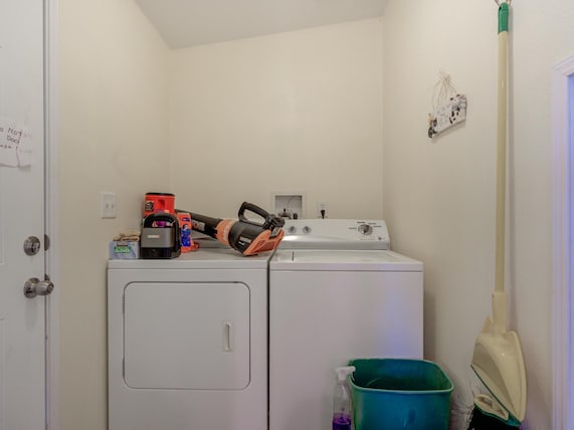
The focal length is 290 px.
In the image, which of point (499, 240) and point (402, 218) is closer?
point (499, 240)

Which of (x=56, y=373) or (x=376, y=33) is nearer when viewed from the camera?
(x=56, y=373)

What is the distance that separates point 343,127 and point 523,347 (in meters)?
1.76

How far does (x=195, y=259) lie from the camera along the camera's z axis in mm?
1424

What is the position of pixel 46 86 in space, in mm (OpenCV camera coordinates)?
(-904, -483, 1113)

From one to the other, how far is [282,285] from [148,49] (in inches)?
69.7

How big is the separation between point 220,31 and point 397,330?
7.42 ft

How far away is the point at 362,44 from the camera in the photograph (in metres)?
2.23

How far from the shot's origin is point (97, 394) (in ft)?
4.49

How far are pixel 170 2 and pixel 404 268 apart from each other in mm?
2040

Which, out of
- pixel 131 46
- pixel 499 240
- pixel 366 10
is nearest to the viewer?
pixel 499 240

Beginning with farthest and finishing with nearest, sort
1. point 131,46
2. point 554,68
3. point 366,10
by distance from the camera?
1. point 366,10
2. point 131,46
3. point 554,68

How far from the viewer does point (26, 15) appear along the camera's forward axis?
3.42 ft

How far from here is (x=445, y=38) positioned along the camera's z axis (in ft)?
4.40

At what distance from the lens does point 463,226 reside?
1206mm

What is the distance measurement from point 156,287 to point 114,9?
146cm

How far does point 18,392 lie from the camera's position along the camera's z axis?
3.40 feet

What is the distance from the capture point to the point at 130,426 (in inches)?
54.6

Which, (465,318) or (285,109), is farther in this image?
(285,109)

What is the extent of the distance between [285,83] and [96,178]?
1504 millimetres

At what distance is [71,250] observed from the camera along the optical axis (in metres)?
1.23

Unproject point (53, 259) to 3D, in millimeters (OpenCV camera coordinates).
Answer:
(-899, 172, 1141)

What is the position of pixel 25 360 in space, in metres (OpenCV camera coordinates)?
(-0.93, 0.52, 1.05)
